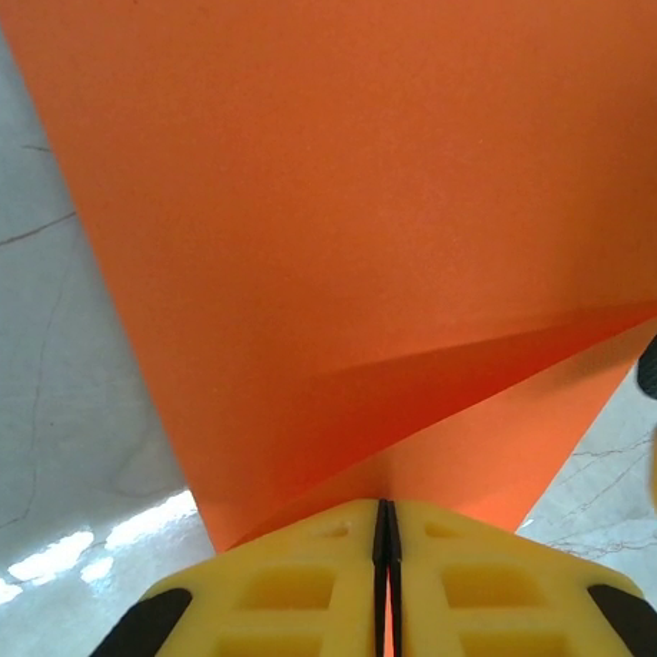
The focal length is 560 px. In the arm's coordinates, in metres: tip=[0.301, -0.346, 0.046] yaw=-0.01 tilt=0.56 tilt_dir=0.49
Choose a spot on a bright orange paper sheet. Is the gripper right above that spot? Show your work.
Bright orange paper sheet: at (372, 198)
Going straight down, the gripper lands at: (336, 476)
Error right in the image ≈ 0.009 m
Error up in the image ≈ 0.053 m
Image right, in the arm's axes = (cos(yaw), sin(yaw)) = (cos(-0.01), sin(-0.01)) = (1.000, -0.010)
Image up, in the arm's axes = (-sin(yaw), cos(yaw)) = (0.010, 1.000)
Move = error right × image right + error up × image up = 0.009 × (1.000, -0.010) + 0.053 × (0.010, 1.000) = (0.010, 0.053) m
New position = tip + move = (0.301, -0.346) + (0.010, 0.053) = (0.311, -0.293) m
Distance to move = √(0.010² + 0.053²) = 0.054 m
Lined up (within 0.02 m)? 0.054 ≥ 0.02, so no
